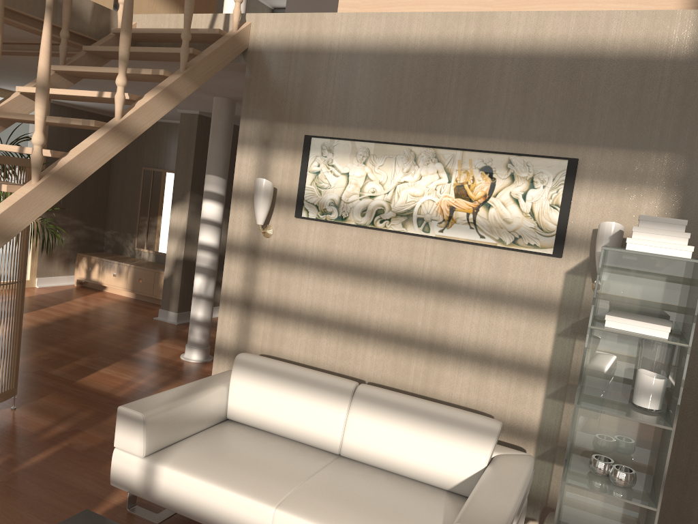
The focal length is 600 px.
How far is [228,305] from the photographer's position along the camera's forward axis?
3854 mm

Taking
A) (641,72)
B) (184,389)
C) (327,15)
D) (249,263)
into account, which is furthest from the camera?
(249,263)

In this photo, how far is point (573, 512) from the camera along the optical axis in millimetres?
2756

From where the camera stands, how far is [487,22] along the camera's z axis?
3.11 m

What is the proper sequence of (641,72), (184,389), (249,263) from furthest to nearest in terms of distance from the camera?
(249,263)
(184,389)
(641,72)

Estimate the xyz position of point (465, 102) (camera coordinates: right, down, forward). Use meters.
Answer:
(0.61, -0.84, 3.17)

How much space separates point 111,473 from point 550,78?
284cm

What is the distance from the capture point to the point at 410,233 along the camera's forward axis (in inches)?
130

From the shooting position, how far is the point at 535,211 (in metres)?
3.03

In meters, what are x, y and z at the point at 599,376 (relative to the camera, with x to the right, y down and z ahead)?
(1.11, 0.51, 2.69)

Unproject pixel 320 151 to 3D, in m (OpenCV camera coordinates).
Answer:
(-0.17, -0.64, 3.53)

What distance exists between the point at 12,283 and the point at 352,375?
2206 millimetres

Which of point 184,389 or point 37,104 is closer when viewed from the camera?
point 37,104

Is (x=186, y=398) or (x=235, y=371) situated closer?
(x=186, y=398)

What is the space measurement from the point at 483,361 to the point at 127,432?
1793mm

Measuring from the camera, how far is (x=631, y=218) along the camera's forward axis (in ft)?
9.40

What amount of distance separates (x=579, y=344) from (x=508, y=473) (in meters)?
0.78

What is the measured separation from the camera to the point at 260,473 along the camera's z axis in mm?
2686

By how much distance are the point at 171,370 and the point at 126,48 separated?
10.1 feet

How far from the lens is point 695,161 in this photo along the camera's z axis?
2745 millimetres

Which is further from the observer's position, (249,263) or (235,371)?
(249,263)

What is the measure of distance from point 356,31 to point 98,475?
2.83 metres

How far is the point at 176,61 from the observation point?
145 inches
